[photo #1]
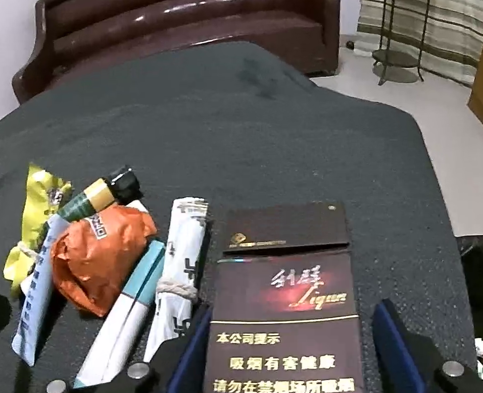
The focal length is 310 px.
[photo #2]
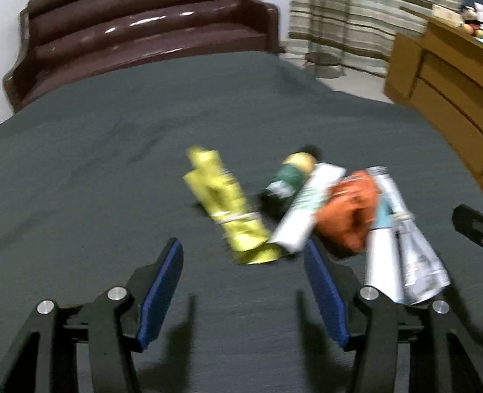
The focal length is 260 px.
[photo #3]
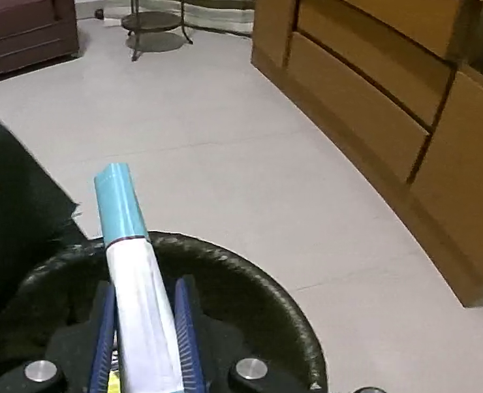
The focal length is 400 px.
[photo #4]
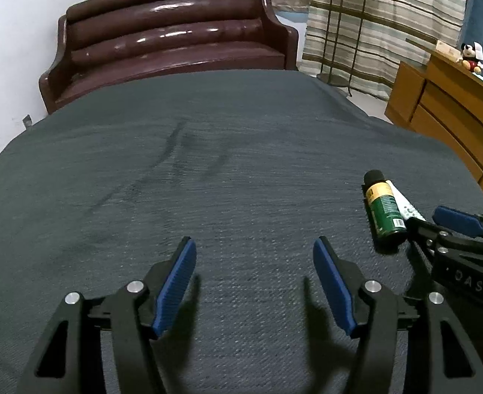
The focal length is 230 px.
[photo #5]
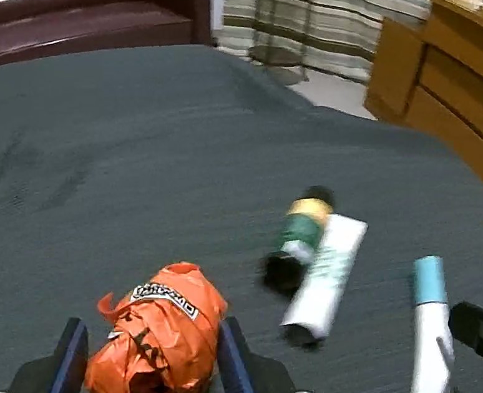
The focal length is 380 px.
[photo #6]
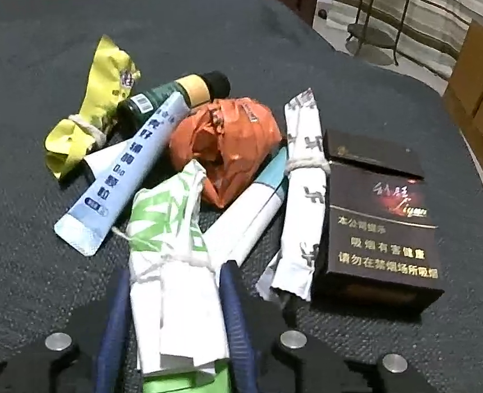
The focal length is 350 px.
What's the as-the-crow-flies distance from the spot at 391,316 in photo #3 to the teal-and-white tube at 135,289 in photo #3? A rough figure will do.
Just about 88 cm.
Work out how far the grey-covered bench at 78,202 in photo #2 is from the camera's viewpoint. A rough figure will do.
Maybe 20 cm.
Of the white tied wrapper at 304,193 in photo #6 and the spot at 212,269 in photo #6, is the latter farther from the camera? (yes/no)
No.
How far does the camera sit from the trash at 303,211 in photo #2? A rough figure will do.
The depth is 17 cm.
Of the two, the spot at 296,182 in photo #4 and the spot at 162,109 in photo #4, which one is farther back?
The spot at 162,109 in photo #4 lies farther out.
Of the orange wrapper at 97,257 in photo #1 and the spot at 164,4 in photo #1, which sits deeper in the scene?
The spot at 164,4 in photo #1.
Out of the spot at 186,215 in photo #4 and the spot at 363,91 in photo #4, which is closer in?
That's the spot at 186,215 in photo #4.
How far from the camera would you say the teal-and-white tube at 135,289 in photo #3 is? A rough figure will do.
That's 11 cm.
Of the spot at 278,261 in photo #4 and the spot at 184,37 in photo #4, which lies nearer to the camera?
The spot at 278,261 in photo #4 is nearer.
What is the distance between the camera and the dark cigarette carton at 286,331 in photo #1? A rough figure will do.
It's 10 cm away.
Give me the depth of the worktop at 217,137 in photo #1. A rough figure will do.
Roughly 22 cm.
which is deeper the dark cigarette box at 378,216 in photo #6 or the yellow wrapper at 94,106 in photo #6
That's the yellow wrapper.
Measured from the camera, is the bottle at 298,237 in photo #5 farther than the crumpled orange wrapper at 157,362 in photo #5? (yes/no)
Yes.
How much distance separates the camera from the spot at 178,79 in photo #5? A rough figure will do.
I'd estimate 41 cm.
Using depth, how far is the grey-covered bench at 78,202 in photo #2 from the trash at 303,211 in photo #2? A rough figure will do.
About 19 cm apart.
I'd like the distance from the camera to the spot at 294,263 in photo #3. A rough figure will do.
Approximately 94 cm.
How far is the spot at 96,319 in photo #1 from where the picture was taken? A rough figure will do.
13 cm or so.
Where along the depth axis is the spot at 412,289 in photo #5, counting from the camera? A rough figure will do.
The depth is 20 cm.
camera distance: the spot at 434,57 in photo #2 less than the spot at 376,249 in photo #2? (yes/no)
No.
